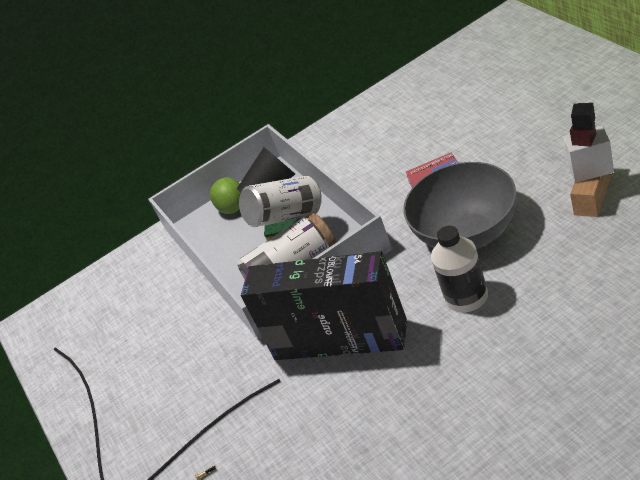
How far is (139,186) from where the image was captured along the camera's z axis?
3.216m

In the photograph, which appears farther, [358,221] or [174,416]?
[358,221]

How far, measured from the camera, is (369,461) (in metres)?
1.292

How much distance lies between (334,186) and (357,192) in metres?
0.079

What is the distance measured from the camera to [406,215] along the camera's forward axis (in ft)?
4.990

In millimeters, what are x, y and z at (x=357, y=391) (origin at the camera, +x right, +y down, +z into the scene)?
(53, 215, 1383)

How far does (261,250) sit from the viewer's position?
1.535 m

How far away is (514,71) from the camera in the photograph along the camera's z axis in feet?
5.946

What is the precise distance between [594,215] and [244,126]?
76.82 inches

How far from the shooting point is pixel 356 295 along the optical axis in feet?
4.401

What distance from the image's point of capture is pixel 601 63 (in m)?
1.750

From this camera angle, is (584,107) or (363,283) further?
(584,107)

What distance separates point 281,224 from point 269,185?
126mm

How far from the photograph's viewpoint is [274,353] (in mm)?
1461

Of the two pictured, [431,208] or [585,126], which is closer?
[585,126]

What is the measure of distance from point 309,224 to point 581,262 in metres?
0.420

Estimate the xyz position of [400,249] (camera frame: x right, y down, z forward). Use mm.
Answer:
(129, 15, 1564)
